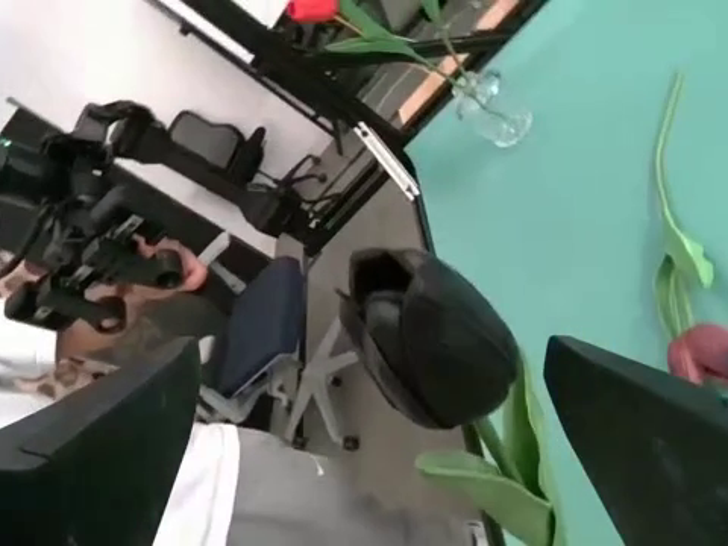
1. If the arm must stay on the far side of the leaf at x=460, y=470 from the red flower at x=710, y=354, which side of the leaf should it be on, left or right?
left
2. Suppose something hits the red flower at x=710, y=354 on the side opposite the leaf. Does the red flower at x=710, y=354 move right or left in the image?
left
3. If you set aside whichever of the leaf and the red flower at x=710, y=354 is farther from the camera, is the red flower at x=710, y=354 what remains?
no
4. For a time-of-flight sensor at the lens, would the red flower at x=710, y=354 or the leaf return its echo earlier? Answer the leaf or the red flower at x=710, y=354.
the leaf
